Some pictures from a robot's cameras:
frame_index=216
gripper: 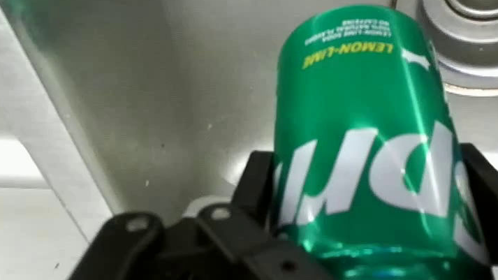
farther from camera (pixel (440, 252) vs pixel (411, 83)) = Pixel (411, 83).
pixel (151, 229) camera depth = 116 mm.
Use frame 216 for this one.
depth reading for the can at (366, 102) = 138 mm.
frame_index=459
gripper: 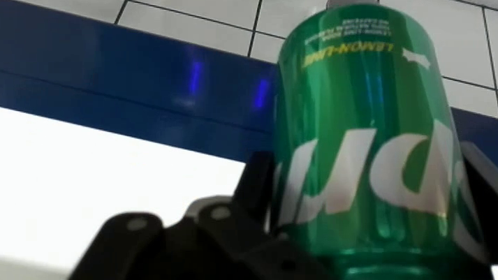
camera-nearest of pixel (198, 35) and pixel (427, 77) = Pixel (427, 77).
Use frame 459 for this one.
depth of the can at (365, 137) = 134 mm.
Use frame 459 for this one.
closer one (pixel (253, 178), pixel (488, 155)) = Pixel (253, 178).
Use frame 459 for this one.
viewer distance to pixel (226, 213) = 120 mm.
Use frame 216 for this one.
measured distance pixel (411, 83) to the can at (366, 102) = 15 mm.
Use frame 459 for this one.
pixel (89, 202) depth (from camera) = 333 mm.
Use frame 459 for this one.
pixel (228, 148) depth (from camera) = 268 mm.
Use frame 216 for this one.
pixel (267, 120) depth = 329 mm.
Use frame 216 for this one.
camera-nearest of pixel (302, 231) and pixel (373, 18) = Pixel (302, 231).
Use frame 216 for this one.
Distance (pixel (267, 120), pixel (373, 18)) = 176 mm.
